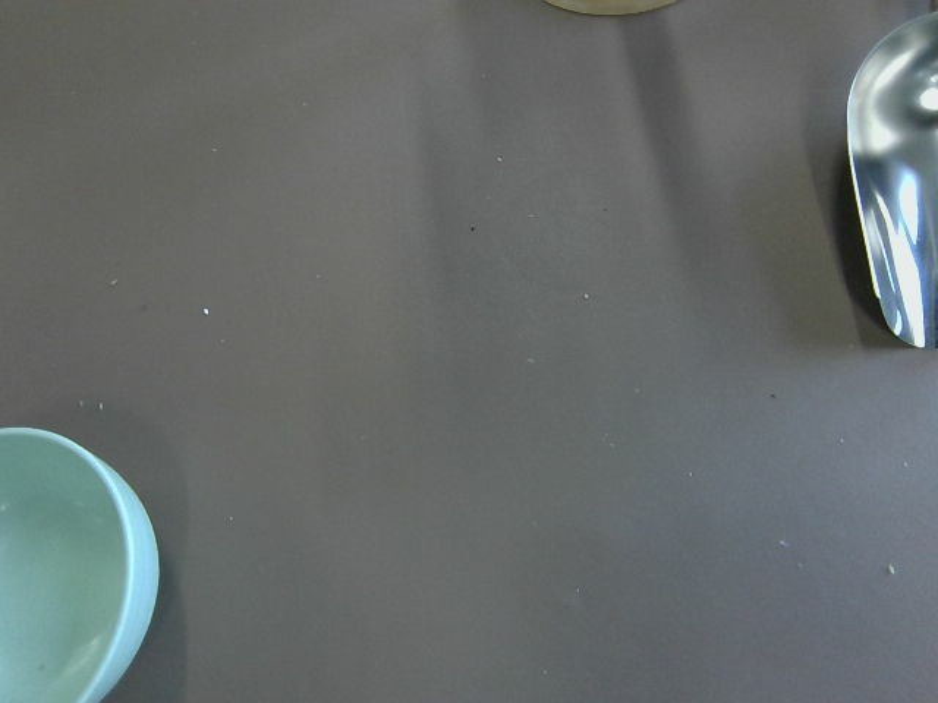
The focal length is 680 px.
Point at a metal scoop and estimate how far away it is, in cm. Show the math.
Pixel: (894, 94)
Edges: (892, 32), (892, 328)
Size in pixels = 328 - 32 = 296 px
Real size ≈ 14.1 cm
Depth = focal length · real size / size in pixels = 680 · 14.1 / 296 = 32.4 cm
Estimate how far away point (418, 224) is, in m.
0.366
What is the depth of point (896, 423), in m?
0.299
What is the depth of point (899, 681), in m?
0.269
